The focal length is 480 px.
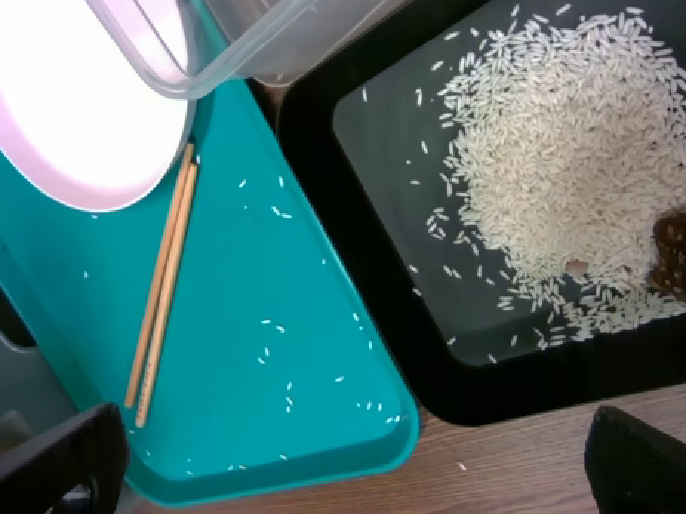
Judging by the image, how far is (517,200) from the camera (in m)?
0.228

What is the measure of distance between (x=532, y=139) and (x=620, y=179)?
41mm

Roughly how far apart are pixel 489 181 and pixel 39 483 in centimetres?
20.9

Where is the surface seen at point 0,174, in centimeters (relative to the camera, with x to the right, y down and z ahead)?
(-26.5, -6.4, 37.5)

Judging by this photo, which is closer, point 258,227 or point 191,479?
point 258,227

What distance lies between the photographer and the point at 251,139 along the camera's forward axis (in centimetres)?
27.7

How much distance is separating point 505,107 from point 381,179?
7.1cm

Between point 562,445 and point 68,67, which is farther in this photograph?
point 68,67

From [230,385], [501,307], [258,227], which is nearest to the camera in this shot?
[501,307]

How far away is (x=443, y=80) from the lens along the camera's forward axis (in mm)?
224

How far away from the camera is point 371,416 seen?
309mm

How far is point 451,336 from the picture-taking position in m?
0.269

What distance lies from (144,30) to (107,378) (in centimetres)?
32.3

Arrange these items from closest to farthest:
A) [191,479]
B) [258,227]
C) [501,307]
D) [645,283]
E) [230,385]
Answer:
[645,283] → [501,307] → [258,227] → [230,385] → [191,479]

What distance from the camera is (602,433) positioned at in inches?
3.48

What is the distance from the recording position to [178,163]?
0.302m

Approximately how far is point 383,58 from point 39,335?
36.8 cm

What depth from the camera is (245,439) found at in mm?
364

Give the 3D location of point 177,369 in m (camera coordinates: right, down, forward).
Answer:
(-0.126, 0.086, 0.368)

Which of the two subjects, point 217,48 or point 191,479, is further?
point 191,479

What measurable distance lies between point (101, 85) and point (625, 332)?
333 mm

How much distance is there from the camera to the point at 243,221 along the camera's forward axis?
0.974ft

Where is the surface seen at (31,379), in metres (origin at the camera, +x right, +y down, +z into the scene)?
(-0.258, 0.102, 0.403)
